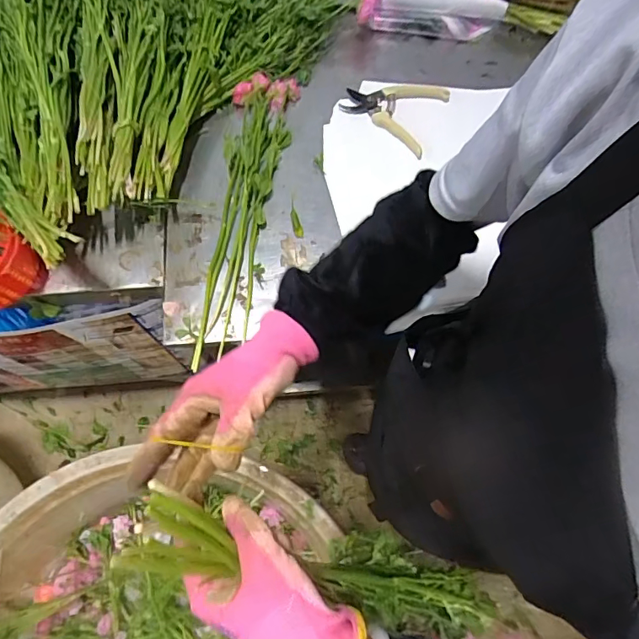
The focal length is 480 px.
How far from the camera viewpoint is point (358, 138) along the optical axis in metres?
0.796

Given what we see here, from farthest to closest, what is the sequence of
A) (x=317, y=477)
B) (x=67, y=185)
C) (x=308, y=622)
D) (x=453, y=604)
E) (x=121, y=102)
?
(x=317, y=477)
(x=121, y=102)
(x=67, y=185)
(x=453, y=604)
(x=308, y=622)

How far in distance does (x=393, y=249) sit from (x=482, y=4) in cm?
72.1

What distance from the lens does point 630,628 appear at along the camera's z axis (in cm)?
21.6

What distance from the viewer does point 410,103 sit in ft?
2.649

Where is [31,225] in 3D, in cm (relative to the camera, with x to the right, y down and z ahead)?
(-31.6, -10.3, 52.9)

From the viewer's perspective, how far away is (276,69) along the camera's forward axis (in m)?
0.816

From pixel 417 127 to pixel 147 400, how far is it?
110.9 centimetres

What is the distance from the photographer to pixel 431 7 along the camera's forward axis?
0.868m

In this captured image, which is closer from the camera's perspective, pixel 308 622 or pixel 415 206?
pixel 308 622

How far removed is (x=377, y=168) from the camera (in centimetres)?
79.0

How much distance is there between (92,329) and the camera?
818 millimetres

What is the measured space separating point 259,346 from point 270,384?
0.109 ft

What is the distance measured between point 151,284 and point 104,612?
67.8 cm

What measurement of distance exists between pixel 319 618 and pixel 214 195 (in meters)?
0.624

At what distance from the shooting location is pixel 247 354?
0.374 m

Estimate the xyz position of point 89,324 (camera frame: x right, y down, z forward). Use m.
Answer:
(-0.380, 0.008, 0.798)

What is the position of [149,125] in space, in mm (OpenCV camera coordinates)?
(-251, -287, 713)

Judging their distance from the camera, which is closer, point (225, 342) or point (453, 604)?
point (453, 604)

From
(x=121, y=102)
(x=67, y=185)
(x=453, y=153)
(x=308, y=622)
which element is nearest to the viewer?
(x=308, y=622)

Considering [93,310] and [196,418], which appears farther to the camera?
[93,310]

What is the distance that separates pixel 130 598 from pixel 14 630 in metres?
0.192

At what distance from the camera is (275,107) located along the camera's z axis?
81.2cm
